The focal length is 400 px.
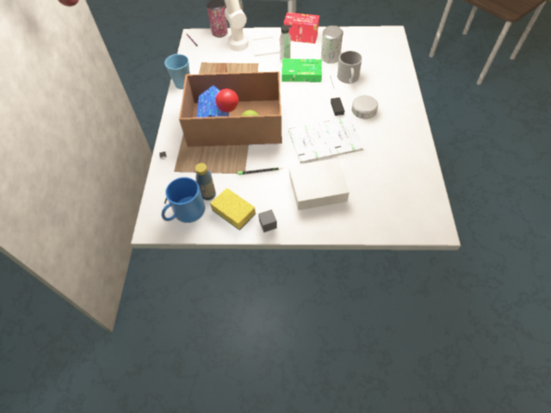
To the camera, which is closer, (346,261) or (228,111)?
(228,111)

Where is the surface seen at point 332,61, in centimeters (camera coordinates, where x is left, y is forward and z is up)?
(-20.9, 145.9, 52.9)

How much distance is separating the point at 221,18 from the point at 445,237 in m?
1.12

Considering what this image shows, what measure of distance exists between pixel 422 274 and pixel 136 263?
1.37 metres

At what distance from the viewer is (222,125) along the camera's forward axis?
1188mm

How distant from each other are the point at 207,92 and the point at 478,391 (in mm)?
1545

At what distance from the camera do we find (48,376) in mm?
1680

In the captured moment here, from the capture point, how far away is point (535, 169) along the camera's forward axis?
220.1 cm

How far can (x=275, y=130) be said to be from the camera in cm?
121.1

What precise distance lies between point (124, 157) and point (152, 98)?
0.84m

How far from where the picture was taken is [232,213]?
1.08 meters

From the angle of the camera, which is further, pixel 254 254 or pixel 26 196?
pixel 254 254

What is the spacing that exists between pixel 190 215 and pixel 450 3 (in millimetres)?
2251

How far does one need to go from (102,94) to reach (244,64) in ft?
2.11

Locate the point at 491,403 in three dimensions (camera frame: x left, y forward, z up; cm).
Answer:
(-85.2, 157.9, -77.7)

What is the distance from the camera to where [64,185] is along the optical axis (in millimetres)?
1393

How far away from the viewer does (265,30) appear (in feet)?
5.23

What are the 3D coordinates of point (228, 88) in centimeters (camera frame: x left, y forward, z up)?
(15.5, 131.8, 39.0)

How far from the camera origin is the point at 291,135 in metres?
1.27

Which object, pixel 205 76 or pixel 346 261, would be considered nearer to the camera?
pixel 205 76

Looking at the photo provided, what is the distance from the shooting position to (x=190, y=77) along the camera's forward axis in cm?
127.7
